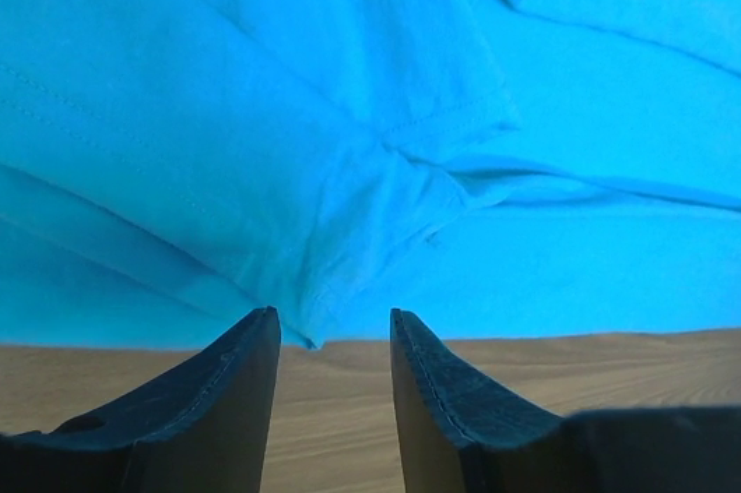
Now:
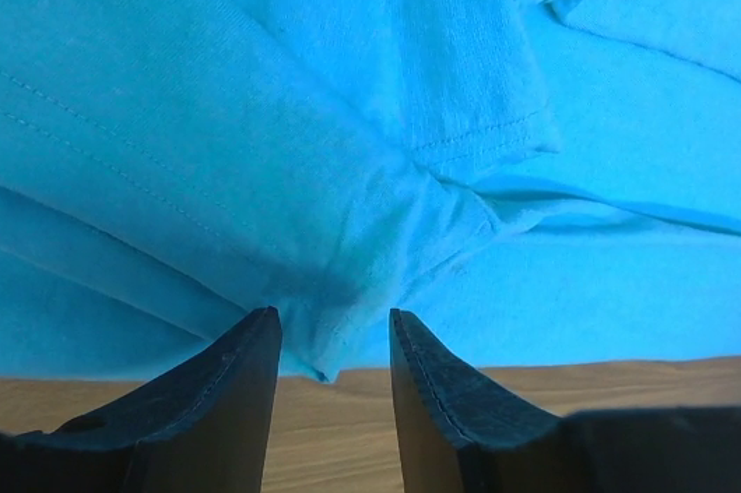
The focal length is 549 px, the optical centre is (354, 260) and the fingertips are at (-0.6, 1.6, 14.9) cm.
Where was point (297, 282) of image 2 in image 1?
[281, 254]
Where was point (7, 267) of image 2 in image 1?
[20, 241]
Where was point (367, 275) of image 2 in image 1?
[344, 247]
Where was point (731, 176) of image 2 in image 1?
[700, 150]
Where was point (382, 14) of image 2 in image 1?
[344, 10]
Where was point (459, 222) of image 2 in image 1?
[428, 197]
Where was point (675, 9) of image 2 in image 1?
out of view
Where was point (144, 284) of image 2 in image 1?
[143, 260]
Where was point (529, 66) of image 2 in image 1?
[482, 50]
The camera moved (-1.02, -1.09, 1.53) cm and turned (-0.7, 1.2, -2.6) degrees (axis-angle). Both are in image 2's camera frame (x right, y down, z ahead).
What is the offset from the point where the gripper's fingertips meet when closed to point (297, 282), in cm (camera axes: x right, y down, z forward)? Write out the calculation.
Same point in image 1: (281, 254)
Lens distortion: small
With the camera's turn undone = (281, 254) rotated by (0.7, -1.2, 2.6) degrees = (270, 244)
Shift in y = 244 − 282 = -38 px
Pixels from centre = 244 − 260 = -16 px
Depth = (focal length × move down − pixels from centre × move ahead) ÷ shift = (549 × (-1.09) − (-16) × 1.53) ÷ (-38) = (-598.41 − (-24.48)) ÷ (-38) = -573.93 ÷ (-38) = 15.1 cm
Right of the camera = (x − centre x) × depth ÷ focal length = (297 − 354) × 15.1 ÷ 549 = -1.6 cm
Down from the camera = (y − centre y) × depth ÷ focal length = (282 − 260) × 15.1 ÷ 549 = 0.6 cm
From the fingertips = (right, down, depth) − fingertips = (-1.6, 0.6, 15.1) − (-0.6, 1.6, 14.9) = (-1.0, -1.0, 0.2) cm
Between the fingers? maybe
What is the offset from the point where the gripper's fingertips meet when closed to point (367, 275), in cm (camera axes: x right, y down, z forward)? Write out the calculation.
Same point in image 1: (344, 247)
Lens distortion: small
With the camera's turn undone = (344, 247) rotated by (0.7, -1.2, 2.6) degrees = (333, 240)
Shift in y = 240 − 275 = -35 px
Pixels from centre = 240 − 260 = -20 px
Depth = (focal length × move down − pixels from centre × move ahead) ÷ shift = (549 × (-1.09) − (-20) × 1.53) ÷ (-35) = (-598.41 − (-30.6)) ÷ (-35) = -567.81 ÷ (-35) = 16.2 cm
Right of the camera = (x − centre x) × depth ÷ focal length = (367 − 354) × 16.2 ÷ 549 = 0.4 cm
Down from the camera = (y − centre y) × depth ÷ focal length = (275 − 260) × 16.2 ÷ 549 = 0.4 cm
From the fingertips = (right, down, depth) − fingertips = (0.4, 0.4, 16.2) − (-0.6, 1.6, 14.9) = (1.0, -1.2, 1.3) cm
Between the fingers? no
